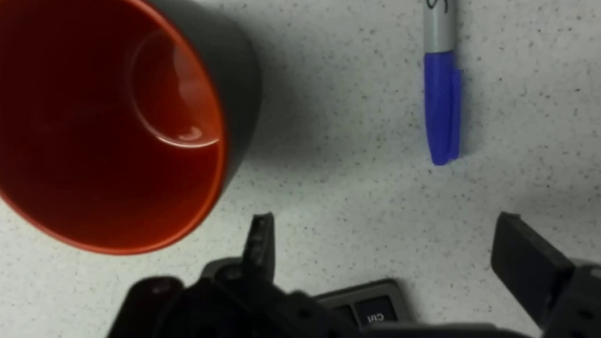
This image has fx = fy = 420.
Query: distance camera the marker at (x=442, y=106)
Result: Close to 186 millimetres.
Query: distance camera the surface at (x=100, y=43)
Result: Close to 176 millimetres.
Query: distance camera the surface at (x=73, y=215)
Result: Close to 153 millimetres.
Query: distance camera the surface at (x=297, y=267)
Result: Close to 241 millimetres.
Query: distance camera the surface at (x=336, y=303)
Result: Close to 238 millimetres.
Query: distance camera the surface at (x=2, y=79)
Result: Close to 140 millimetres.
